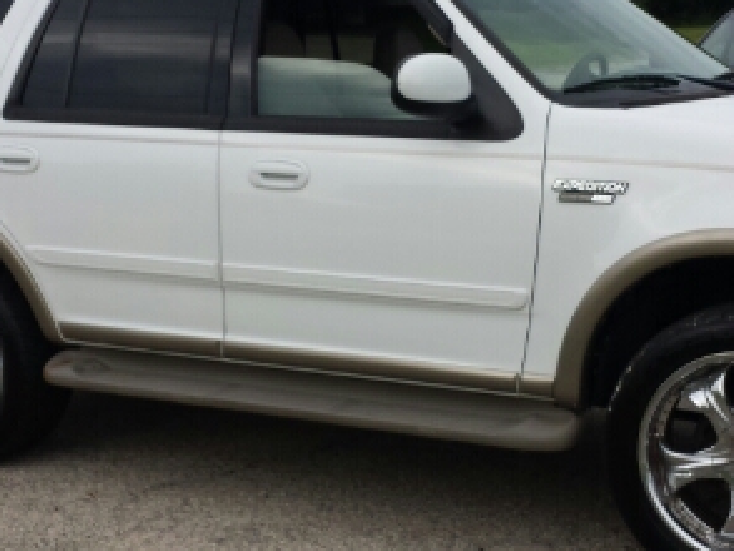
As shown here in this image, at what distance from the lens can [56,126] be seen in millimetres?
5667

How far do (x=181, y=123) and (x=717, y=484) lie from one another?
2.12m

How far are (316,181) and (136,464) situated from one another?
160 cm

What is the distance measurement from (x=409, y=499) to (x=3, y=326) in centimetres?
160

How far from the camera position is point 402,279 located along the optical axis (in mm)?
4966

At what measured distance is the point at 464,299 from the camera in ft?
16.0

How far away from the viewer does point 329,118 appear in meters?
5.16

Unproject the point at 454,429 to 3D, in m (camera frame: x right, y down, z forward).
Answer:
(0.27, 0.47, 4.86)

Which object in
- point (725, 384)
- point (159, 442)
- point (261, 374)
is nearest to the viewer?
point (725, 384)

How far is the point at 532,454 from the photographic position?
20.2 ft

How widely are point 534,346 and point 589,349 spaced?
0.54 ft

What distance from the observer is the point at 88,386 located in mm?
5639

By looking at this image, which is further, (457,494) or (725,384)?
(457,494)

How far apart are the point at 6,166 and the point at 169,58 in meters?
0.74

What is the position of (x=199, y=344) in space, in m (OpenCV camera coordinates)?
(-0.57, 0.23, 5.44)

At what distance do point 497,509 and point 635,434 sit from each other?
96 cm

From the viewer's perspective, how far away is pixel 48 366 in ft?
18.9

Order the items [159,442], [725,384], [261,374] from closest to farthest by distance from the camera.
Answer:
[725,384]
[261,374]
[159,442]

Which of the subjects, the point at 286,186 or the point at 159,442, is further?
the point at 159,442

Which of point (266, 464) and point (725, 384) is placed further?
point (266, 464)

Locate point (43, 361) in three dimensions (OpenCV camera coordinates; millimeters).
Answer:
(-1187, 317, 5914)

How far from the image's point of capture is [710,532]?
15.2 feet

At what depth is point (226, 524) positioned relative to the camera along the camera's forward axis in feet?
17.6
